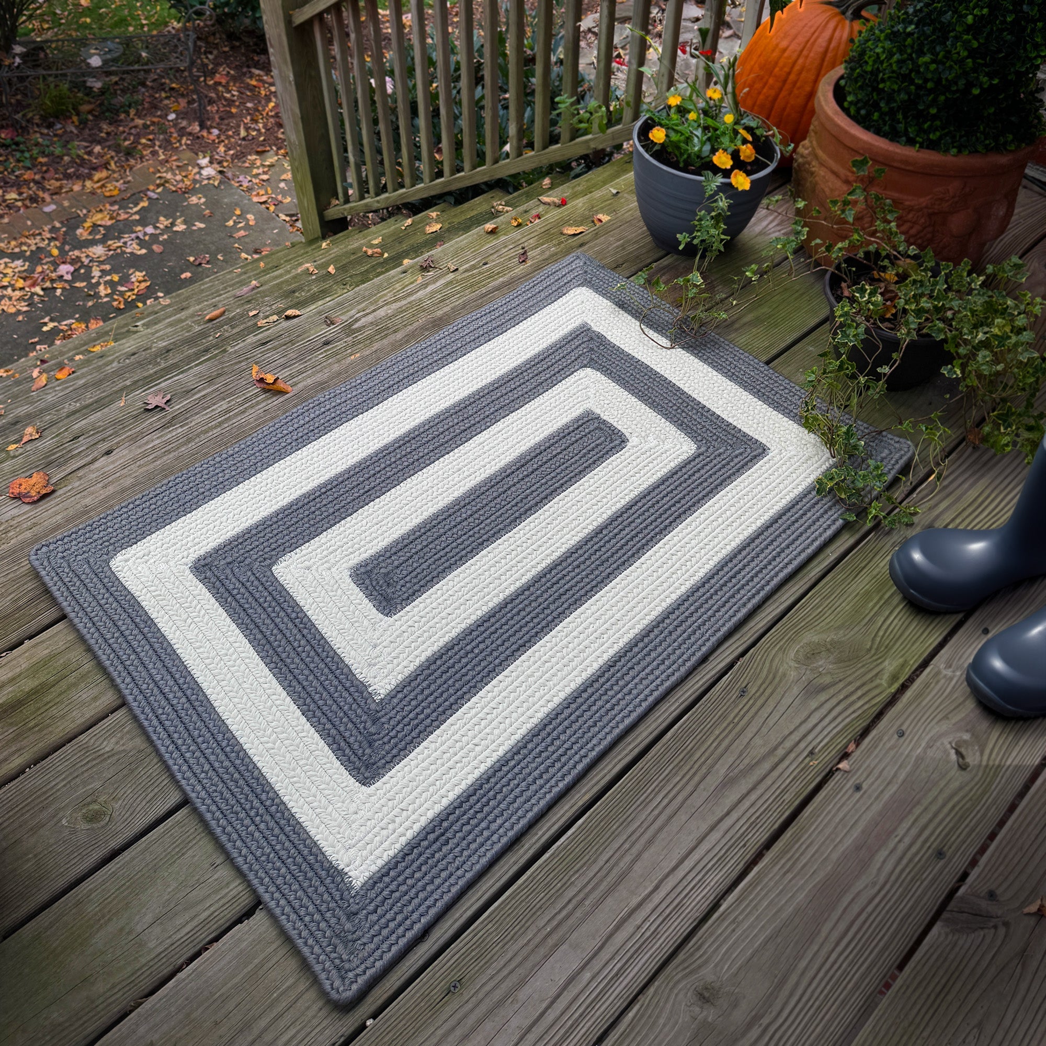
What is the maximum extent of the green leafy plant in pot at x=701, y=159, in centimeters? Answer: Roughly 31 centimeters.
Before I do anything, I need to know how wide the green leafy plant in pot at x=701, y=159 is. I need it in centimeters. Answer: It's about 22 centimeters across.
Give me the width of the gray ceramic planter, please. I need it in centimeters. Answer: I'd say 22 centimeters.
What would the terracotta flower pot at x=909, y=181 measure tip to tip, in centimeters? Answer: 32 centimeters.
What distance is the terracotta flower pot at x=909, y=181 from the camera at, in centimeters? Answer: Maybe 162 centimeters.
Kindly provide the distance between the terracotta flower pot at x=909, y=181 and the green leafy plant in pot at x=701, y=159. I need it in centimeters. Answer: roughly 31 centimeters
